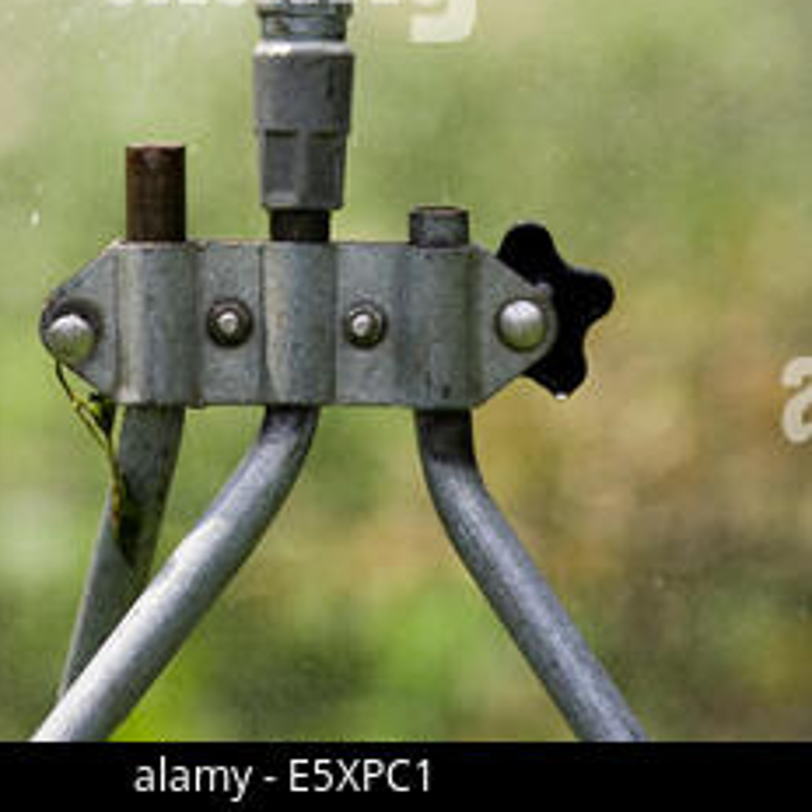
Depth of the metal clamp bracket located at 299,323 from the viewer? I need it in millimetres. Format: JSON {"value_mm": 1393}
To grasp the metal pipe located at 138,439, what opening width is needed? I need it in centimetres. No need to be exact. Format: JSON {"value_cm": 2}
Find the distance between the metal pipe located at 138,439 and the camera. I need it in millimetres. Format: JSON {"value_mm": 1410}
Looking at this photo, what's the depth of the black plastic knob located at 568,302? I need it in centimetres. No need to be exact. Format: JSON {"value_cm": 141}
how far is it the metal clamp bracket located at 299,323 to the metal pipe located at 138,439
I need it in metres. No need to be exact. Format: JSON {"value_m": 0.08}
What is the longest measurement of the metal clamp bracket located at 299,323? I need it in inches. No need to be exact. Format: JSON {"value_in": 8}
